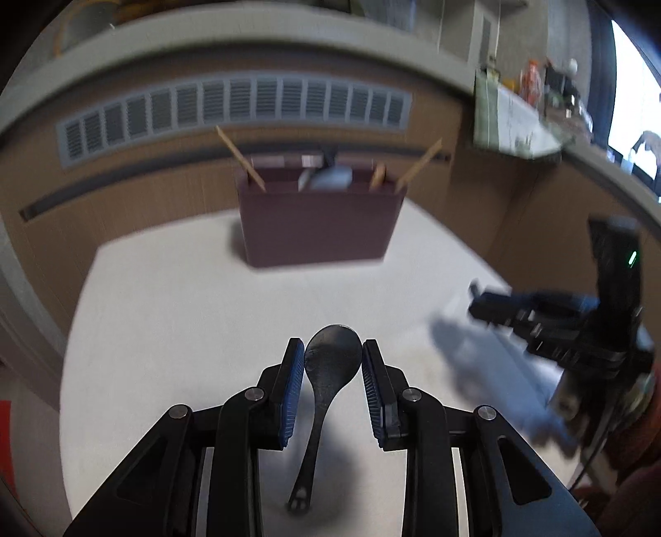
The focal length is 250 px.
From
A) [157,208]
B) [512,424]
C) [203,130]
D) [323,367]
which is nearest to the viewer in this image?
[323,367]

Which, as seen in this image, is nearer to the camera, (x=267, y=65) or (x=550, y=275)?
(x=267, y=65)

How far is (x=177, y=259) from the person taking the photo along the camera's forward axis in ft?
0.944

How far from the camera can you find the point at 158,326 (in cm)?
21.4

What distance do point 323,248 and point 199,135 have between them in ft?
0.792

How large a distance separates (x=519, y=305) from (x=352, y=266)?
0.203m

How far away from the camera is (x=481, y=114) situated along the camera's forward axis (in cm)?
37.4

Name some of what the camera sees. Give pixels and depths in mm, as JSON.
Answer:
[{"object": "dark spoon", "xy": [332, 364], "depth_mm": 127}]

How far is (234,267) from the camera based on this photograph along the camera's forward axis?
291 millimetres

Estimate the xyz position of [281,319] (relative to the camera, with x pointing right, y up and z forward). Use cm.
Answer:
(-4.9, -3.9, 24.6)

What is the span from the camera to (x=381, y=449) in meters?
0.162

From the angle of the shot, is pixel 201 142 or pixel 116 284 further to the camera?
pixel 201 142

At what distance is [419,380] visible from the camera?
21.1 cm

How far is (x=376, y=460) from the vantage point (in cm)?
15.6

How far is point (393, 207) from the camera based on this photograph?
0.275 m

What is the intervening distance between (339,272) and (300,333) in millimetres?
102

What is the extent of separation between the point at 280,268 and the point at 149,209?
0.794ft

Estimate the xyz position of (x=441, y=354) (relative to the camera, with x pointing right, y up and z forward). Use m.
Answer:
(0.112, -0.077, 0.235)
